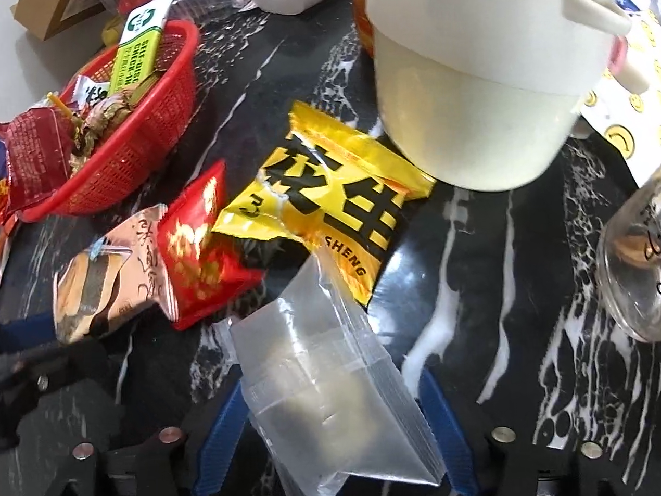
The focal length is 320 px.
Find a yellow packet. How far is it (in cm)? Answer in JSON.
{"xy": [331, 185], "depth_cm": 11.9}
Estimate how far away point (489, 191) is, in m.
0.15
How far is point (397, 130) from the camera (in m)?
0.13
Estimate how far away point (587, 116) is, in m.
0.13
